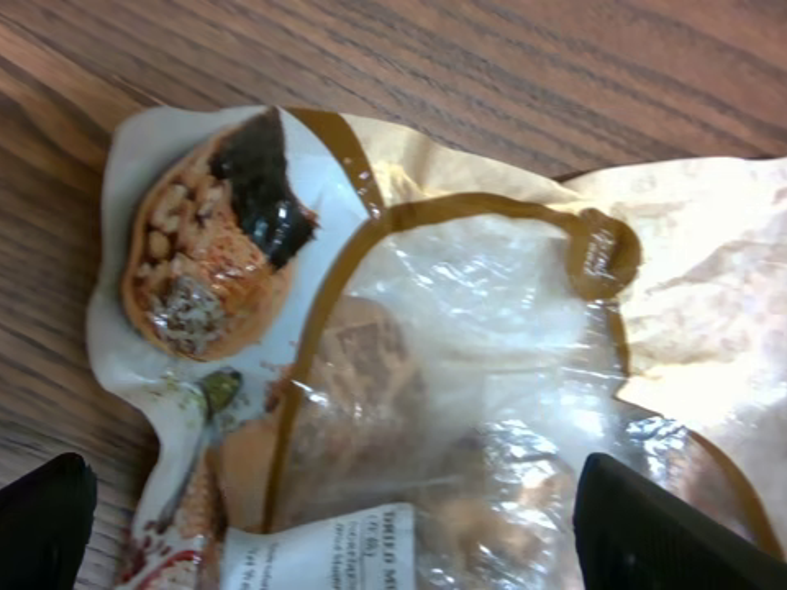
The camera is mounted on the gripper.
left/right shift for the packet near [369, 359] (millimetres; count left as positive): -11
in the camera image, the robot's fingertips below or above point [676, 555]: above
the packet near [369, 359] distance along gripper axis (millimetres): 34
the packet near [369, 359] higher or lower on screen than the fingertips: higher
